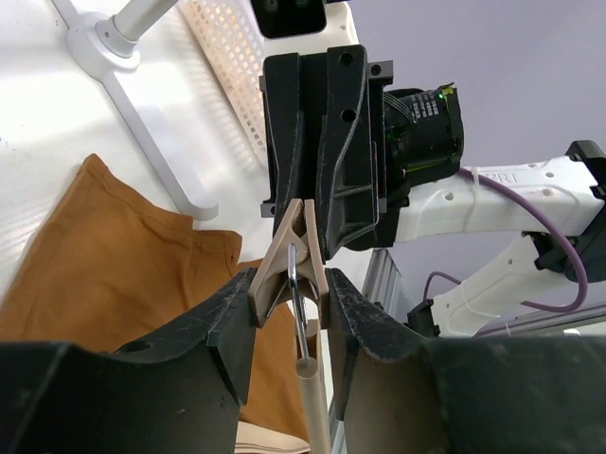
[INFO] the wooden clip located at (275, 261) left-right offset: left by 0.5 centimetres
